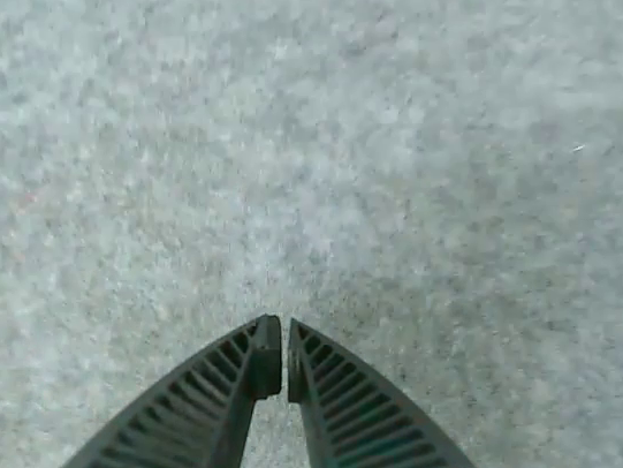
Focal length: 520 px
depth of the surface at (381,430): 90mm
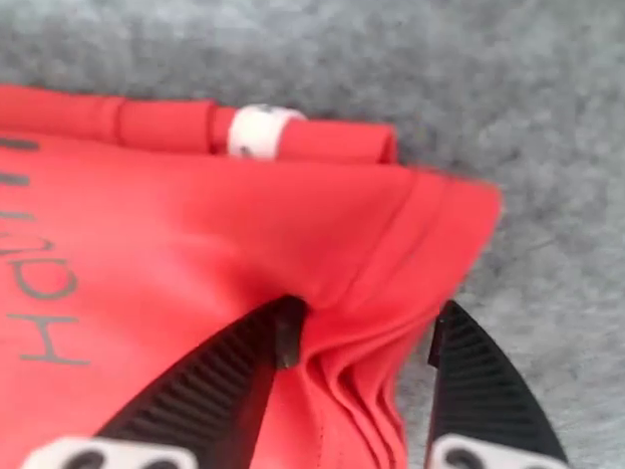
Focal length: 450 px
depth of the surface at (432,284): 103mm
